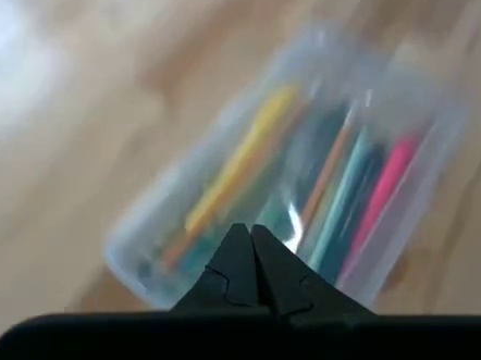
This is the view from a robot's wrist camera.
The gap between the jaw tips and the pink pen near (x=384, y=191) is about 6.5 inches.
From the end effector fingertips to the yellow stick near (x=230, y=174) it is 5.3 inches.
